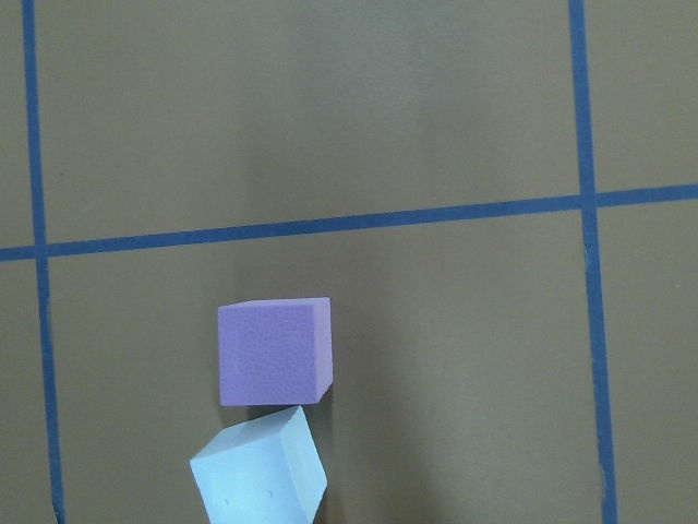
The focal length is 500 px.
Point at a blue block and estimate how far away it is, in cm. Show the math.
Position in the image: (257, 474)
Endpoints: (202, 497), (319, 458)
Apparent span = sqrt((319 - 202)^2 + (497 - 458)^2) = 123 px
Actual span ≈ 8.2 cm
Depth = focal length * actual span / apparent span = 500 * 8.2 / 123 = 33.3 cm
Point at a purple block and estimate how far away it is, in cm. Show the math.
Position in the image: (275, 343)
Endpoints: (273, 300), (277, 404)
Apparent span = sqrt((277 - 273)^2 + (404 - 300)^2) = 104 px
Actual span ≈ 6.2 cm
Depth = focal length * actual span / apparent span = 500 * 6.2 / 104 = 29.8 cm
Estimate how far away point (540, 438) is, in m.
0.347
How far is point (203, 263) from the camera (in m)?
0.370
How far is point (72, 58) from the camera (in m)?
0.379
